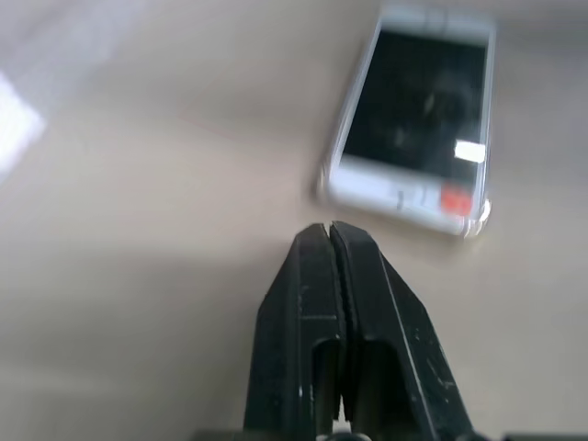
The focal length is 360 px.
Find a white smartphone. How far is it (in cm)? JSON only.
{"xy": [409, 153], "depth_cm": 14.0}
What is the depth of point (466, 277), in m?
0.120
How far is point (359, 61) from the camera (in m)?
0.172
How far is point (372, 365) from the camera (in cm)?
6.0
